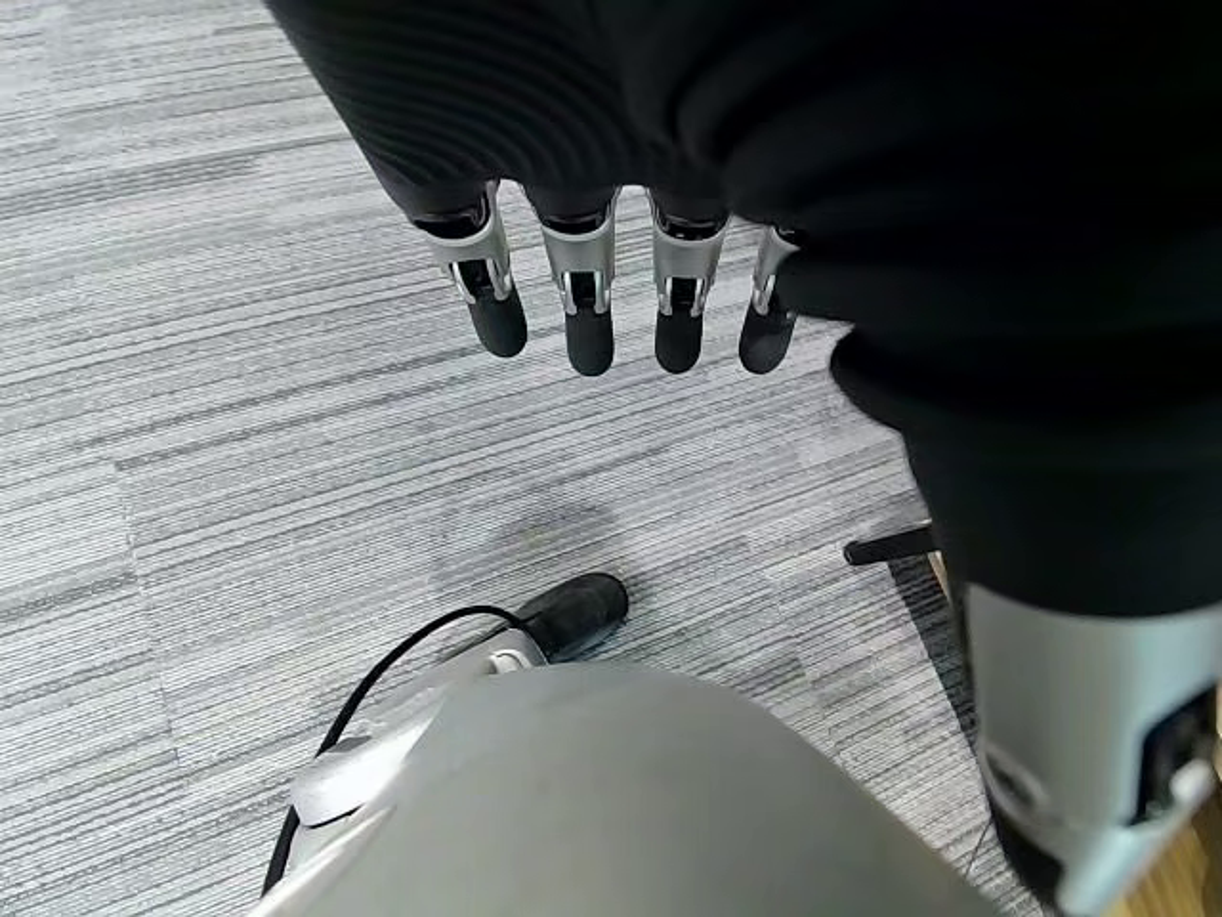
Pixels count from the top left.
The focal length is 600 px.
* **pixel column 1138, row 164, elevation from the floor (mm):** 578
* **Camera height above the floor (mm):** 606
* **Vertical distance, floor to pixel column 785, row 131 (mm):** 564
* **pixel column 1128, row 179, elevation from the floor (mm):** 577
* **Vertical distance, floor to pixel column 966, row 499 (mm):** 552
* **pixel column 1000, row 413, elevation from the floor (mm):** 561
